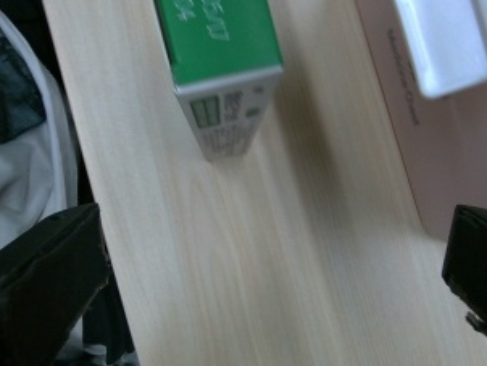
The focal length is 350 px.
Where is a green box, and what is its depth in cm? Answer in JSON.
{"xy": [223, 62], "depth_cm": 8.4}
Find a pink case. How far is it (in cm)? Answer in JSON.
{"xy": [482, 128], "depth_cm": 14.7}
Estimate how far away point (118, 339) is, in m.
0.281
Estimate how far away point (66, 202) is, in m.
0.263
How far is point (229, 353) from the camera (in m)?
0.223
